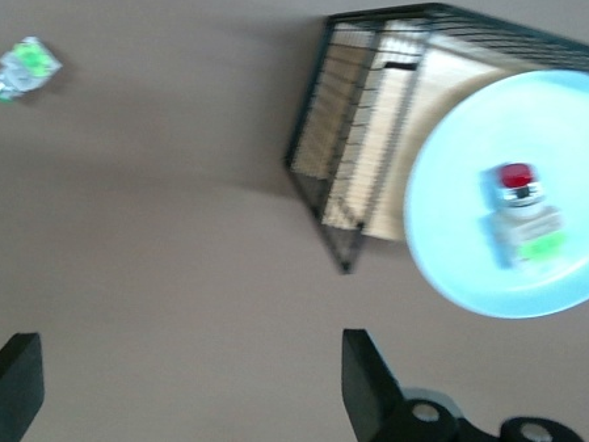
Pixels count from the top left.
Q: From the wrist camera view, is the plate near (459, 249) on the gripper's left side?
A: no
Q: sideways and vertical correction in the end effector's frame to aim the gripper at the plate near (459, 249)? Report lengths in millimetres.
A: right: 183 millimetres, down: 31 millimetres
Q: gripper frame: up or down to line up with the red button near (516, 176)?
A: up
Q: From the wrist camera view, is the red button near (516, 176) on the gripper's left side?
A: no
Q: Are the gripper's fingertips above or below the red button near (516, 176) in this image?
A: below
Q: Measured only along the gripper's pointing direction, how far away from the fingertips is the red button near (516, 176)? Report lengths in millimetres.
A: around 188 millimetres
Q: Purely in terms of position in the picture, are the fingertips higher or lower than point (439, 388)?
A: higher
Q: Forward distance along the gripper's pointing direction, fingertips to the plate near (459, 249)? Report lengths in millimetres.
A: around 211 millimetres
